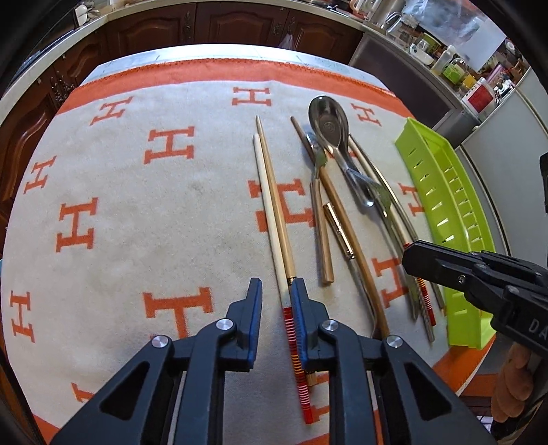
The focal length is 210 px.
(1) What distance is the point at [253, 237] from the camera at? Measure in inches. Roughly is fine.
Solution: 6 in
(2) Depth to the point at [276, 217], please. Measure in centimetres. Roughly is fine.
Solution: 15 cm
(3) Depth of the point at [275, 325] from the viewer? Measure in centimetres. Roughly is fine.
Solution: 13 cm
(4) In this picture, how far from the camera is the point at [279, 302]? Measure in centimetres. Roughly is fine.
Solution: 13 cm
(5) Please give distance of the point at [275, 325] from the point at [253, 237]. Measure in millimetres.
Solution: 61 mm
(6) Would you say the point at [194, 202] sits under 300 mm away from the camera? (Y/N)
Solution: Y
